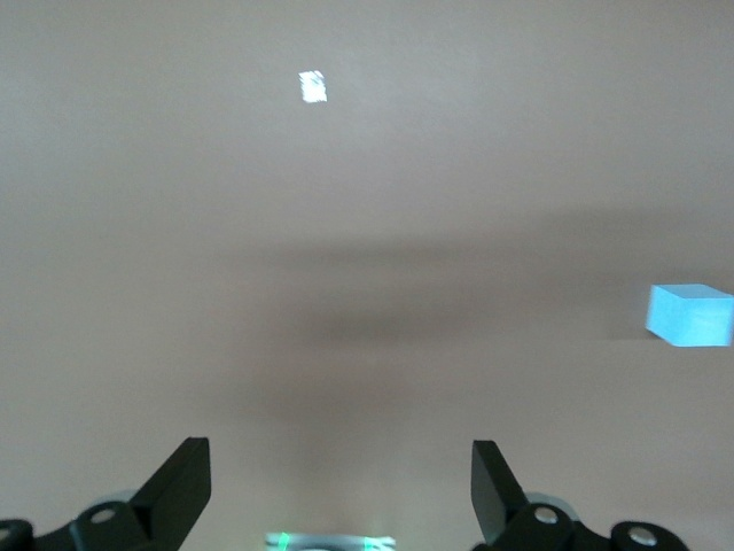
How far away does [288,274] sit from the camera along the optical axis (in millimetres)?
567

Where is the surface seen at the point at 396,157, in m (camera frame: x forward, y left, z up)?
(0.520, -0.030, 0.143)

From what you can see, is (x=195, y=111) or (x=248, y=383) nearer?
(x=195, y=111)

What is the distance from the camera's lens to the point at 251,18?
0.481 m

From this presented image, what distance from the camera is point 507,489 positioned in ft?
0.387

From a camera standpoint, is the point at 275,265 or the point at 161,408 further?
the point at 161,408

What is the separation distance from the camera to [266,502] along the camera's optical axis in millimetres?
675

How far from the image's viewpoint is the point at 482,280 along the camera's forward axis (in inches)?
22.10

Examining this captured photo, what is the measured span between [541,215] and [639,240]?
0.126m

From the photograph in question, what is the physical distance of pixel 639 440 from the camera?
0.621m

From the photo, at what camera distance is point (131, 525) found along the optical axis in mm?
101

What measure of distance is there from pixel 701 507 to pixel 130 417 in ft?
2.784

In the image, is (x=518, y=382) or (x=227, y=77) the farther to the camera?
(x=518, y=382)

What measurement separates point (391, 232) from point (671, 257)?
0.348 metres

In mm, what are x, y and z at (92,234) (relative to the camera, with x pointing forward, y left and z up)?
(559, 353, 58)

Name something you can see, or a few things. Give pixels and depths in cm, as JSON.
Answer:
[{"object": "blue block", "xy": [690, 313], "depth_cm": 51.3}]

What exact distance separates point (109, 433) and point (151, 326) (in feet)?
0.632

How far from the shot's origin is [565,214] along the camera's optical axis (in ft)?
1.750
